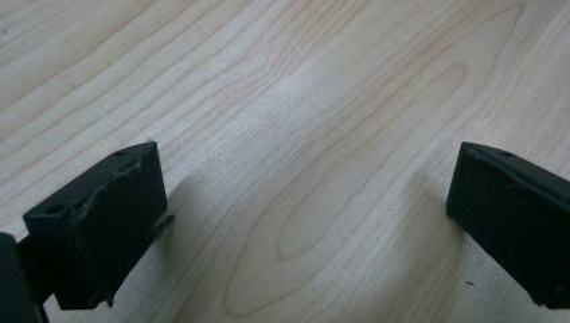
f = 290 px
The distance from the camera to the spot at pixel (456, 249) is 0.090 m.
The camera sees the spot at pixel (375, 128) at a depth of 0.106 m.
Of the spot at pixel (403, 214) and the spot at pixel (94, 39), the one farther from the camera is the spot at pixel (94, 39).
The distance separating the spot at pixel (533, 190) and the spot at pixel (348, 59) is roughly 0.079 m.
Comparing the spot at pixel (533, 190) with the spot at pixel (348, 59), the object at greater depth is the spot at pixel (348, 59).
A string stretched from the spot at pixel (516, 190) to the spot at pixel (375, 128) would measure 0.050 m.
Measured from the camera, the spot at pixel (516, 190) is 0.064 m away.
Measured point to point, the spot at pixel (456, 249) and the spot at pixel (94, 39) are 0.158 m apart.
